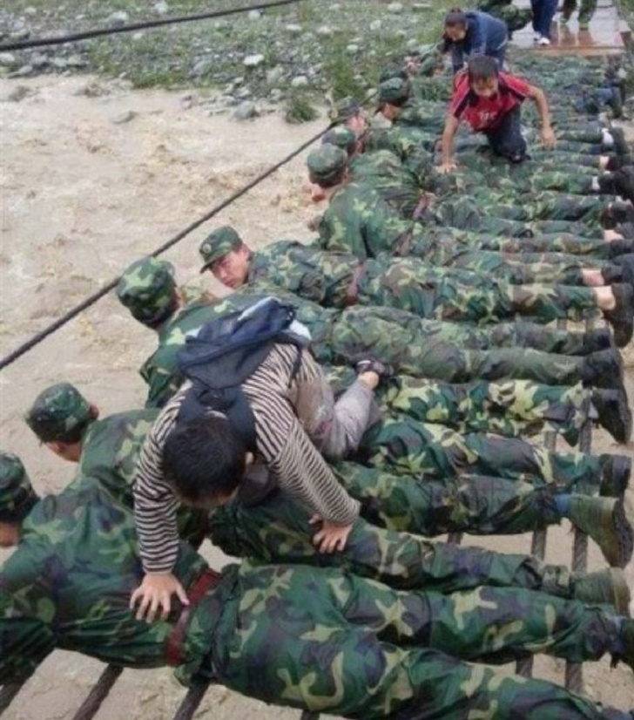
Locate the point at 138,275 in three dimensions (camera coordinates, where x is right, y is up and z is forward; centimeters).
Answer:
(-56, 27, 338)

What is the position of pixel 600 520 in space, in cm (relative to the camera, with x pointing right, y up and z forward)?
(78, -44, 297)

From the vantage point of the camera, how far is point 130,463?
2.83 m

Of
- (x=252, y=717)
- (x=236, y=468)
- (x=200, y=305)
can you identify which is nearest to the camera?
(x=236, y=468)

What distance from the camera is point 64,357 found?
23.6 ft

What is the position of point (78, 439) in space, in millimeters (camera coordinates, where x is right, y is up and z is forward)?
(-660, -221, 2986)

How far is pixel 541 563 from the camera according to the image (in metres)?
2.84

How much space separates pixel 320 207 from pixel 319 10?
685 cm

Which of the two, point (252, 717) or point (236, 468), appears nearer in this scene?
point (236, 468)

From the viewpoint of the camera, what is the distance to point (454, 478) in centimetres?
320

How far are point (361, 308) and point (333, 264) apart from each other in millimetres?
365

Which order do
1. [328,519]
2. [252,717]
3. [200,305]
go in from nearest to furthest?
[328,519] → [200,305] → [252,717]

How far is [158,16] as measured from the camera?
48.0ft

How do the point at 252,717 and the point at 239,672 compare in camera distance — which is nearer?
the point at 239,672

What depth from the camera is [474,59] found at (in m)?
5.34

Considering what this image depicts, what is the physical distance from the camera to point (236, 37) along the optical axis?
1359cm

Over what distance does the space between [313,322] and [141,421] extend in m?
1.10

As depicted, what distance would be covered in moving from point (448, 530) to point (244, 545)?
61 centimetres

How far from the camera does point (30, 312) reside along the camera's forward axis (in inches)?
304

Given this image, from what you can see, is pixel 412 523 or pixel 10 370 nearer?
pixel 412 523

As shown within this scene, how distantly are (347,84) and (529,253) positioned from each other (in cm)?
705

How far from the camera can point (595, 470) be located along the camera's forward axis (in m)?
3.17

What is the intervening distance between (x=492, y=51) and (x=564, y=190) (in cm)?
159
